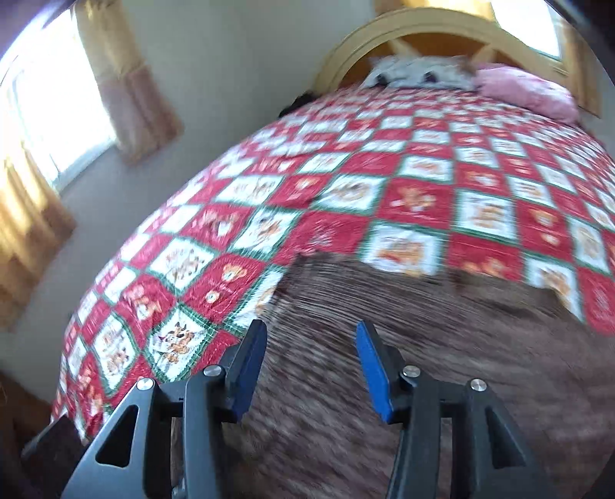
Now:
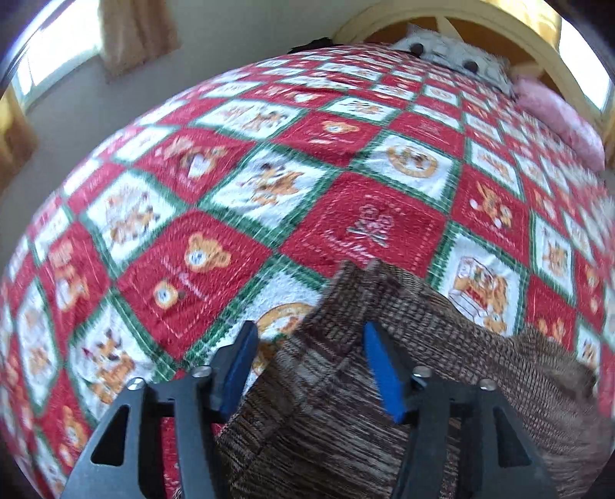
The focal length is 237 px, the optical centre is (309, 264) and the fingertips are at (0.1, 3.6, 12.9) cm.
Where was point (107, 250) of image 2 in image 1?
[171, 284]
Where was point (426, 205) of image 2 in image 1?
[355, 215]
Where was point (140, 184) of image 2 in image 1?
[187, 245]
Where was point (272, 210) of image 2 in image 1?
[267, 243]
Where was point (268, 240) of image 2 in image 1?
[266, 258]
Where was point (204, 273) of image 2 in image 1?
[233, 281]
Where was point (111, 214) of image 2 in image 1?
[170, 265]
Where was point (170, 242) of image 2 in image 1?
[212, 271]
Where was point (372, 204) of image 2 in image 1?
[321, 225]
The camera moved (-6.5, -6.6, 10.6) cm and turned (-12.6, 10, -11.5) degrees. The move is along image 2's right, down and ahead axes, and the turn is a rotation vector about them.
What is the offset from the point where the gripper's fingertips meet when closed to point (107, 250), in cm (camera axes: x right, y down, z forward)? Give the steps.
Match in image 1: (171, 284)
Lens distortion: significant, but it mostly cancels in the depth
Corrected for the turn = (171, 284) rotated by (12.6, -10, 11.5) degrees = (109, 194)
Disparity in y = 194 - 250 = -56 px
Pixels from centre = 194 - 264 = -70 px
Depth = (focal length * move down - pixels from centre * move ahead) / disparity = (237 * (-6.6) - (-70) * 10.6) / (-56) = (-1564.2 - (-742)) / (-56) = -822.2 / (-56) = 14.7 cm
Right of the camera: about -17.4 cm
Down from the camera: about -1.2 cm
From the fingertips = (right, down, depth) - fingertips = (-17.4, -1.2, 14.7) - (0.1, 3.6, 12.9) = (-17.5, -4.8, 1.8) cm
Between the fingers? no
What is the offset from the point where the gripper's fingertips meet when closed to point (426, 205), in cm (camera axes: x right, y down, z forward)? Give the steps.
Match in image 1: (355, 215)
Lens distortion: too large to triangulate
Estimated depth: about 16.5 cm
Right of the camera: about 9.1 cm
Down from the camera: about -4.6 cm
From the fingertips = (right, down, depth) - fingertips = (9.1, -4.6, 16.5) - (0.1, 3.6, 12.9) = (9.0, -8.2, 3.6) cm
Between the fingers? no
